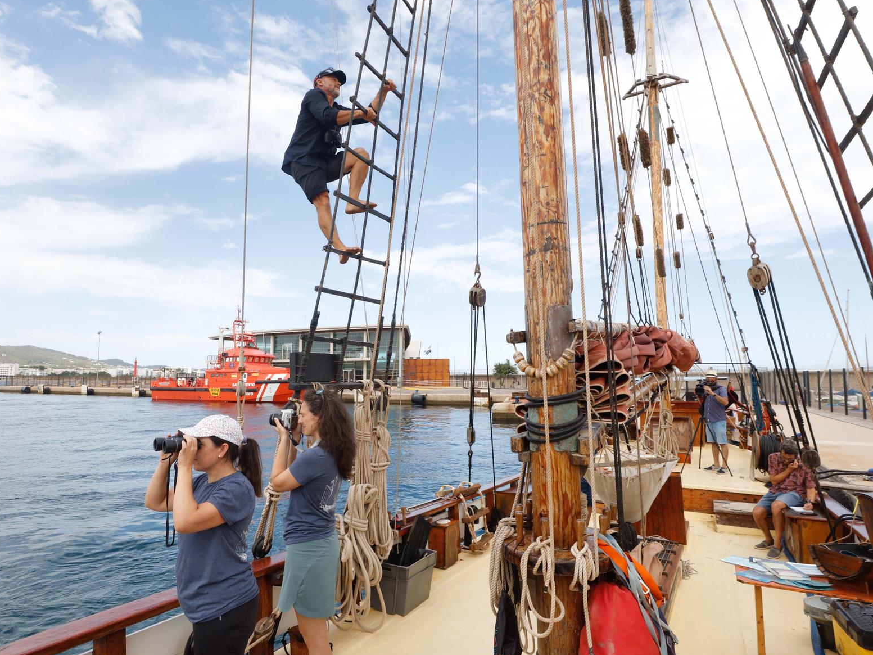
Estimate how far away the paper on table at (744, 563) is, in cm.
274.0
